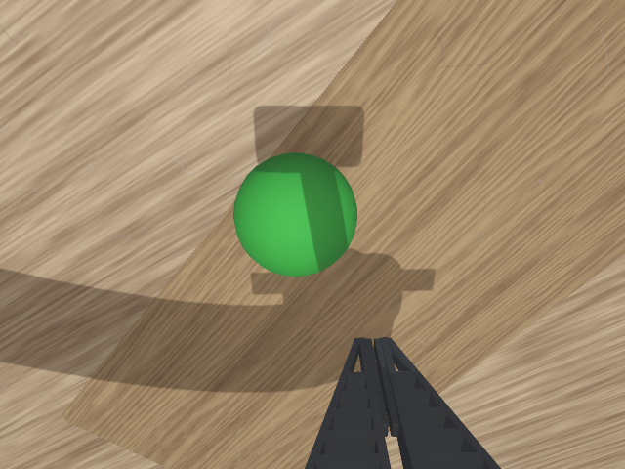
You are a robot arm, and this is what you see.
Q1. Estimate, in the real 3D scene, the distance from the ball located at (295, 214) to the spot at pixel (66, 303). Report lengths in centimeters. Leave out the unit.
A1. 18.0

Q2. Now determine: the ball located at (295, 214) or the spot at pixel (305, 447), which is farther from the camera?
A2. spot at pixel (305, 447)

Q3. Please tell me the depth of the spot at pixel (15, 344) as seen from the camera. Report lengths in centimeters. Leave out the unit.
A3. 26.5

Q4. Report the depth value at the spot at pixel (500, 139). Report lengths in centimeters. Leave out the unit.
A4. 21.3

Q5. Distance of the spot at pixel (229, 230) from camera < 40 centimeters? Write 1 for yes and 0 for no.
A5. 1

